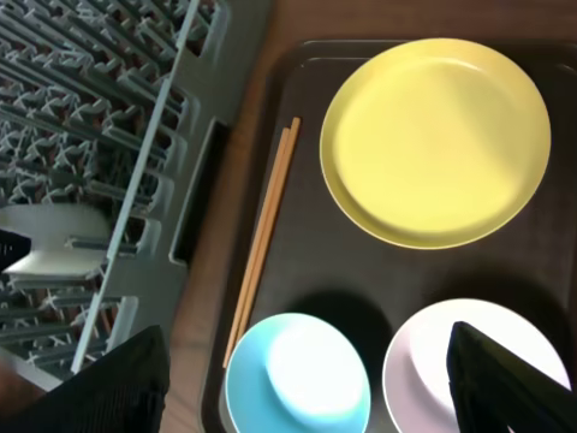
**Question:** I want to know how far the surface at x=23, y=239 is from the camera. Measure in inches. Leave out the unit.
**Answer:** 12.5

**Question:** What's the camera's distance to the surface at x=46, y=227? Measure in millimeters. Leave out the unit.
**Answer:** 355

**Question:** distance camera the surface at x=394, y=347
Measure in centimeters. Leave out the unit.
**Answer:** 28.8

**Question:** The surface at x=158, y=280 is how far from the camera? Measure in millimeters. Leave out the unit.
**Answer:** 375

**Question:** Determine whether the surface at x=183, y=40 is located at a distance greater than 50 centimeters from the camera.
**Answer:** No

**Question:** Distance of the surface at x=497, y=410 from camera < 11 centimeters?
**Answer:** Yes

